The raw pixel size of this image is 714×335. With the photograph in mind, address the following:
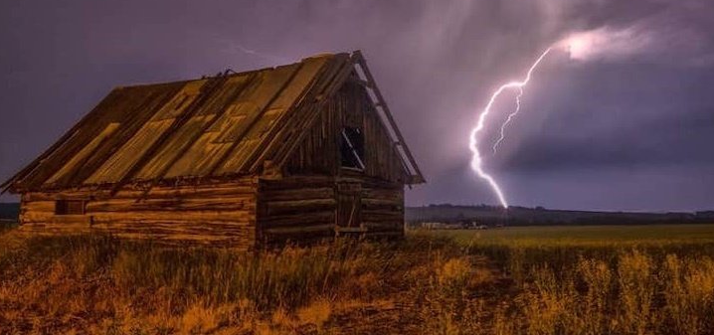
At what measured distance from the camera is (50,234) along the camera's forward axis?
1772 centimetres

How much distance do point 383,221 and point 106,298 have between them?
9.79 m

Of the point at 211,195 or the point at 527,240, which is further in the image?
the point at 527,240

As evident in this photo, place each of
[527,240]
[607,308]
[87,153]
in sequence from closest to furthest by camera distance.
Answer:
[607,308], [87,153], [527,240]

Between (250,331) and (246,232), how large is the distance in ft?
19.9

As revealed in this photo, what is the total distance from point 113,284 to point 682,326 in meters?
9.43

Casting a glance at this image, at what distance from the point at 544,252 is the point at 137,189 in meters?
16.9

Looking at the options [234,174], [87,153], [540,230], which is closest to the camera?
[234,174]

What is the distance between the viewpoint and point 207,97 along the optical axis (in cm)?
1942

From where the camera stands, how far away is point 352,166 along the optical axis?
21.1 meters

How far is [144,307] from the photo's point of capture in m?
10.5

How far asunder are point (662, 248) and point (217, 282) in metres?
24.4

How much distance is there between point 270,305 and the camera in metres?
10.6

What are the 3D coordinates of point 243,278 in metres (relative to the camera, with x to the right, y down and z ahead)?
(-1.96, 1.91, 11.10)

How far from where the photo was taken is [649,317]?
899 cm

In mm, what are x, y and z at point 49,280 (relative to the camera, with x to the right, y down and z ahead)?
(-6026, 2218, 12595)

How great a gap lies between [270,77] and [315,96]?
244 cm

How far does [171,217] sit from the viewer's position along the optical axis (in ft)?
52.4

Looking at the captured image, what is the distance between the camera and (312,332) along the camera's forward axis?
880cm

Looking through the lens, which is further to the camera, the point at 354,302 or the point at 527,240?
the point at 527,240

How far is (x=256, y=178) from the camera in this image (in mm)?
14796

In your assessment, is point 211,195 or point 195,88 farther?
point 195,88

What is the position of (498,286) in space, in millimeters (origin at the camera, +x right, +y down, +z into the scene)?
(2911, 2451, 13375)
